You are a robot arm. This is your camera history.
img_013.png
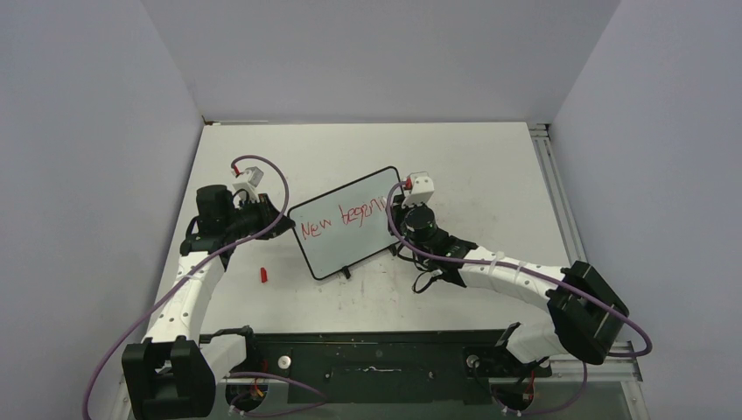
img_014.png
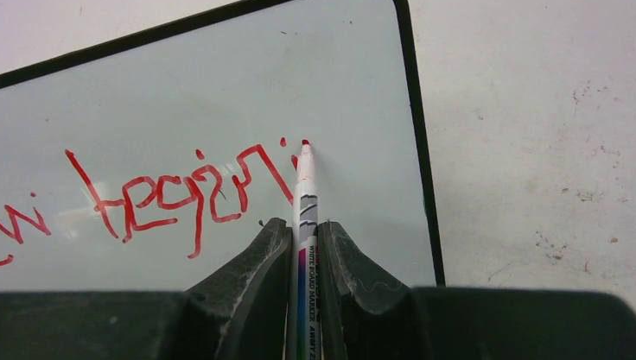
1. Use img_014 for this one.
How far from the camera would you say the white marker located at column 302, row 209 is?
Close to 0.146 metres.
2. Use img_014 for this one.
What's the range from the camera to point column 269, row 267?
Around 0.091 metres.
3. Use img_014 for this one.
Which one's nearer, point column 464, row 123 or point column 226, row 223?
It's point column 226, row 223.
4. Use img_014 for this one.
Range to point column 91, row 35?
It's 0.458 metres away.
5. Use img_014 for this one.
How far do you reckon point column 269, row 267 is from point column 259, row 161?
Around 0.105 metres, point to point.
